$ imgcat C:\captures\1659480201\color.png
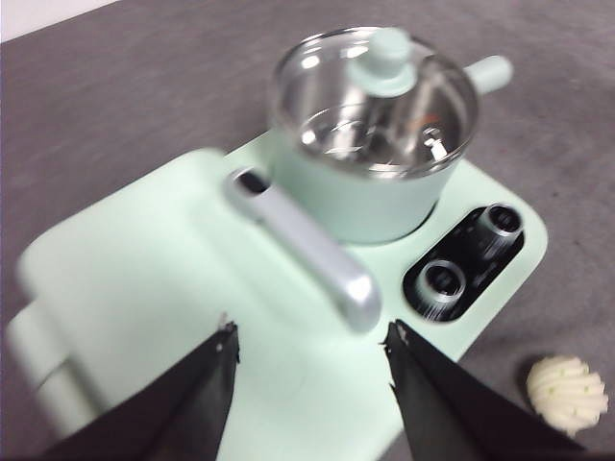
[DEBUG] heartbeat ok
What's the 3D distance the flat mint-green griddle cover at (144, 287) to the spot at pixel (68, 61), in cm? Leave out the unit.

39.7

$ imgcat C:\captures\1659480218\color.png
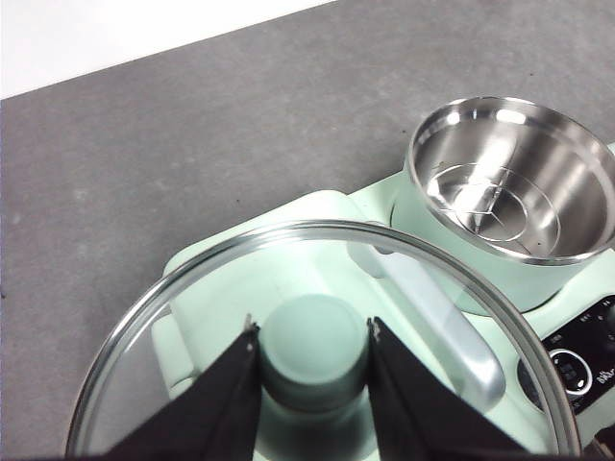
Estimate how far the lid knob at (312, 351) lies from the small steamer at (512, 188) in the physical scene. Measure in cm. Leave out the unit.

33.4

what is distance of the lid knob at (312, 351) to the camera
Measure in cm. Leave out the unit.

10.4

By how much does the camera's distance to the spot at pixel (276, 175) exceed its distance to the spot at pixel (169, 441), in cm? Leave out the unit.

41.7

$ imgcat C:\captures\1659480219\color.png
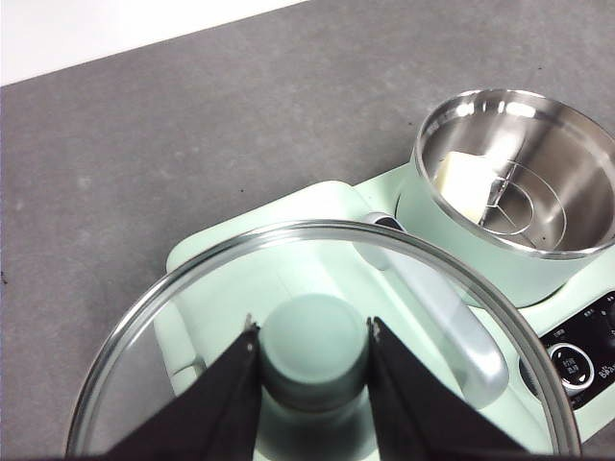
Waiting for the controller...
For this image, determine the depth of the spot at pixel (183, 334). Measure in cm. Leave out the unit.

29.6

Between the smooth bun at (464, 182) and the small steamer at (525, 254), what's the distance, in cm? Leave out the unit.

8.3

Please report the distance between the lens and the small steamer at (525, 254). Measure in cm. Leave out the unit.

27.6

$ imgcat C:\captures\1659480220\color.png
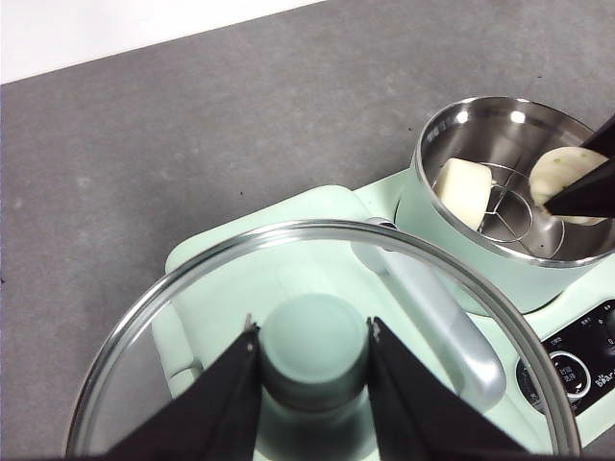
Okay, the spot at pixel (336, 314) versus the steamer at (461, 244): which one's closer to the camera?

spot at pixel (336, 314)

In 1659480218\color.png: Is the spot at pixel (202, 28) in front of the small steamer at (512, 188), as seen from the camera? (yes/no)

no

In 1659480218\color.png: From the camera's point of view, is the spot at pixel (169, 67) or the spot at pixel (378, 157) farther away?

spot at pixel (169, 67)

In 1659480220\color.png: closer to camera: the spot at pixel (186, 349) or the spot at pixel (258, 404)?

spot at pixel (258, 404)

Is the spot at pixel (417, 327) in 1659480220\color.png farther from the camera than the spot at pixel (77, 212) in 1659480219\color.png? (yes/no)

no

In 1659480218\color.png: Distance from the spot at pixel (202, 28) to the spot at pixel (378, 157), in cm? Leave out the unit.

32.3

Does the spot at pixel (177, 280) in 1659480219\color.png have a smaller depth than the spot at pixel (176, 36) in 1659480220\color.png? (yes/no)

yes

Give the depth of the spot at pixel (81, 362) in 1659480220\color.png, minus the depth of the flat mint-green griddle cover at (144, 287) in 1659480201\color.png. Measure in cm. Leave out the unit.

7.0

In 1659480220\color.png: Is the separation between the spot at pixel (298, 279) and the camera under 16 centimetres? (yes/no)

no

